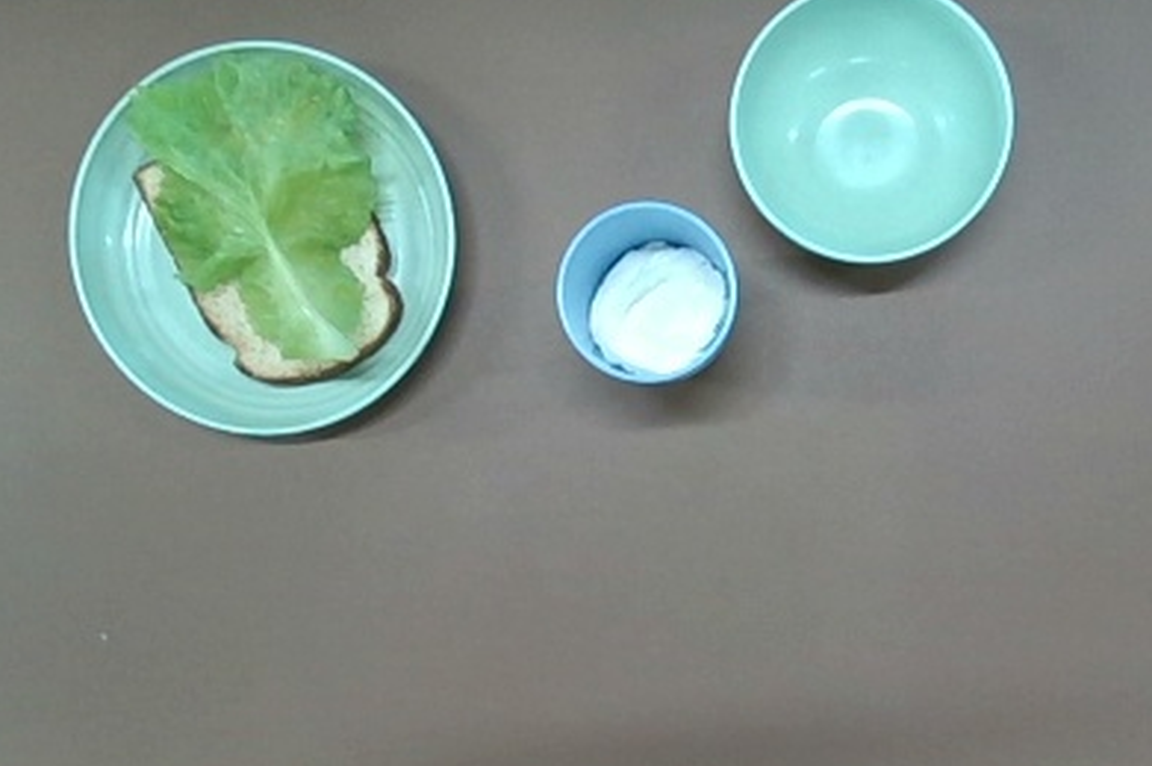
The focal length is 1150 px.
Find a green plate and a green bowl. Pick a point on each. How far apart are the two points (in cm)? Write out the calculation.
Green plate: pixel (139, 313), depth ≈ 59.2 cm
Green bowl: pixel (873, 101), depth ≈ 57.8 cm
Difference across the image ≈ 39.5 cm
Depth difference = 59.2 − 57.8 = 1.4 cm
Straight-line distance = √(difference across the image² + depth difference²) = √(39.5² + 1.4²) = 39.5 cm
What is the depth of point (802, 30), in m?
0.553
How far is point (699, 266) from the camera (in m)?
0.561
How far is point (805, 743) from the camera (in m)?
0.614
